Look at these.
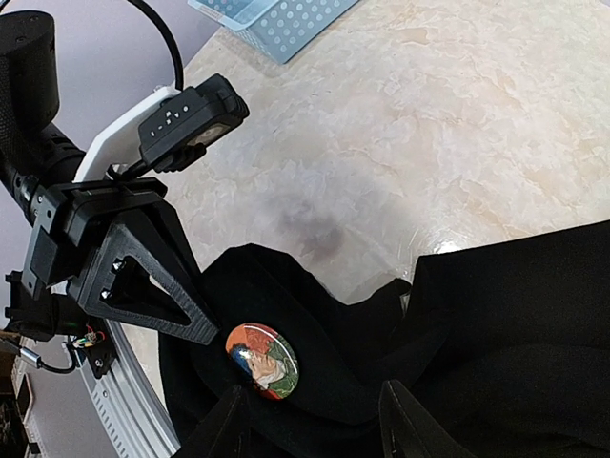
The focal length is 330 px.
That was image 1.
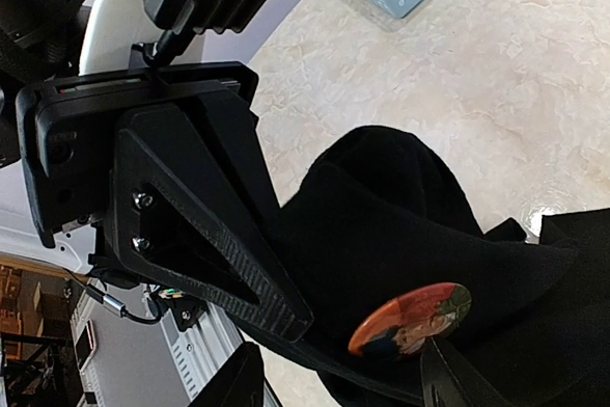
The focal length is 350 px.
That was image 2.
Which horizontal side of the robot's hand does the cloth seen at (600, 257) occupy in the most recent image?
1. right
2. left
1
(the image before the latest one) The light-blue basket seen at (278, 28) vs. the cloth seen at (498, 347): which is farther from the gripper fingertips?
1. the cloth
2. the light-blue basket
2
